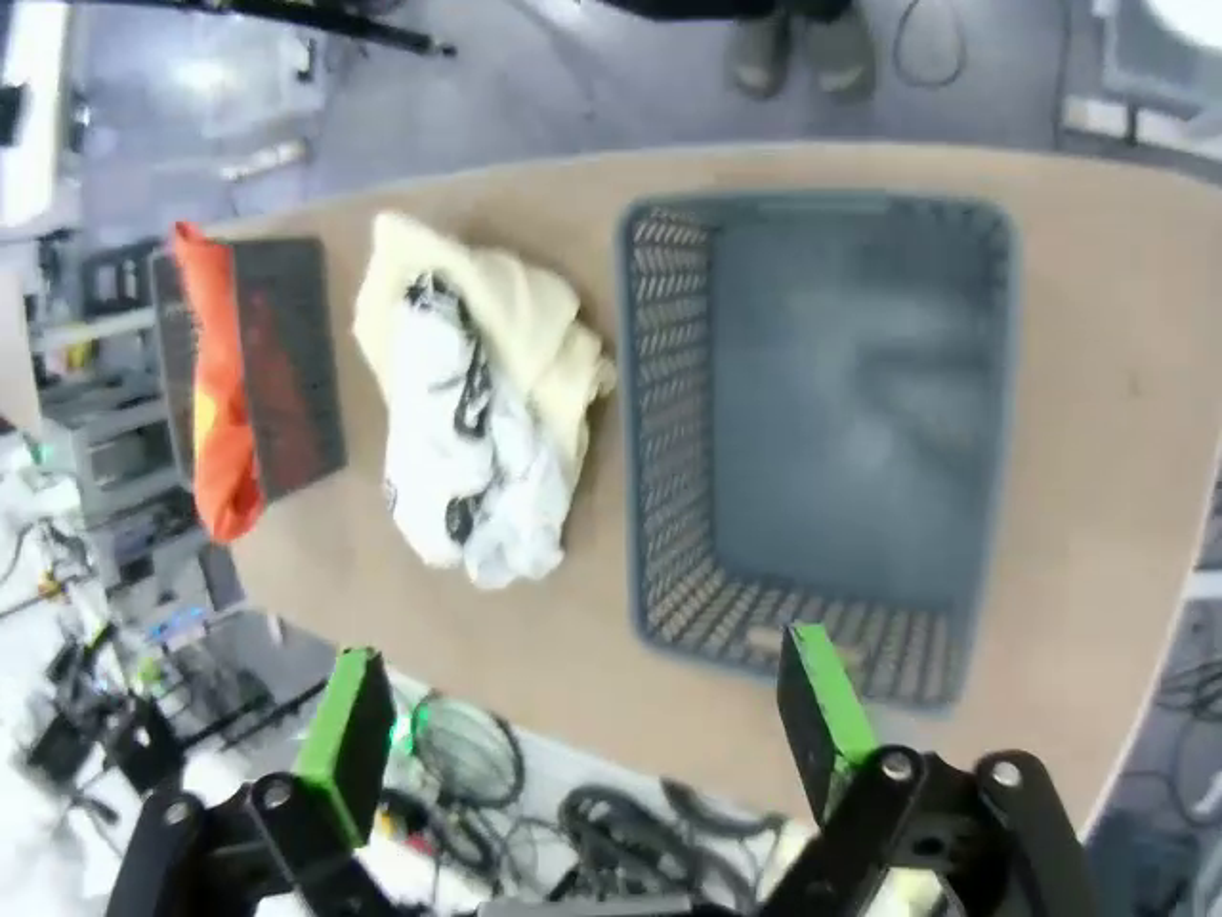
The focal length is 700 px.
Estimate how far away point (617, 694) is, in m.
0.67
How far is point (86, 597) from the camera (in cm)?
207.9
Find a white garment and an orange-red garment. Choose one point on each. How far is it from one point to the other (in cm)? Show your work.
White garment: at (478, 488), depth: about 57.1 cm
Orange-red garment: at (226, 491), depth: about 64.9 cm
Gap across the image: about 29.1 cm
Depth gap = 64.9 - 57.1 = 7.8 cm
Total distance = sqrt(gap across the image^2 + depth gap^2) = sqrt(29.1^2 + 7.8^2) = 30.1 cm
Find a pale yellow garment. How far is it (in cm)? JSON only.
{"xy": [524, 306], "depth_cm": 50.5}
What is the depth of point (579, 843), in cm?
96.8
